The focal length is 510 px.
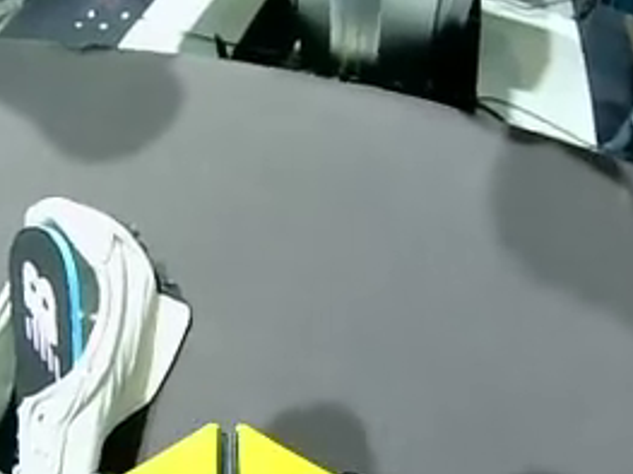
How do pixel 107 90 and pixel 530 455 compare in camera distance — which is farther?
pixel 107 90

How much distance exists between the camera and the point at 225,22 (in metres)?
0.85

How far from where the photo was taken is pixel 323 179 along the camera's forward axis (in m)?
0.40

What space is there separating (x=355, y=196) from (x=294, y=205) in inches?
1.84

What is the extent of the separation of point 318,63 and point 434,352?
654mm

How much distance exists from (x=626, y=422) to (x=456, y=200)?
215 mm

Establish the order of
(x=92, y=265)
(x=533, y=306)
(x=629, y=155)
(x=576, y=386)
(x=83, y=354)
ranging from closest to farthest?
(x=83, y=354)
(x=92, y=265)
(x=576, y=386)
(x=533, y=306)
(x=629, y=155)

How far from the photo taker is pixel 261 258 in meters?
0.36

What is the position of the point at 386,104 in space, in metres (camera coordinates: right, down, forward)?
(0.063, -0.117, 0.439)

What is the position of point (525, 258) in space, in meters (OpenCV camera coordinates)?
(0.159, 0.016, 0.362)

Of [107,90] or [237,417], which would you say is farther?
[107,90]

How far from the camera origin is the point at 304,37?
0.84 m

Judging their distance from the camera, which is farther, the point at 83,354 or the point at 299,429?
the point at 299,429

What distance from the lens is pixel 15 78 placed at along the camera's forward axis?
46.6cm

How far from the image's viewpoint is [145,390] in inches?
11.94

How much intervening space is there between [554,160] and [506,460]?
0.842ft

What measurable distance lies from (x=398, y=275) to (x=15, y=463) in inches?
11.44

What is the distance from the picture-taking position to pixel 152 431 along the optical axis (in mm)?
294

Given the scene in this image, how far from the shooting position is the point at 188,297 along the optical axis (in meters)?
0.34

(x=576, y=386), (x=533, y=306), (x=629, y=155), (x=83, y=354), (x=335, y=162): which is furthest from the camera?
(x=629, y=155)

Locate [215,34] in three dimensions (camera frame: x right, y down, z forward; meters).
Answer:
(-0.170, -0.355, 0.831)

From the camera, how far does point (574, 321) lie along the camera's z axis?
33.7 cm
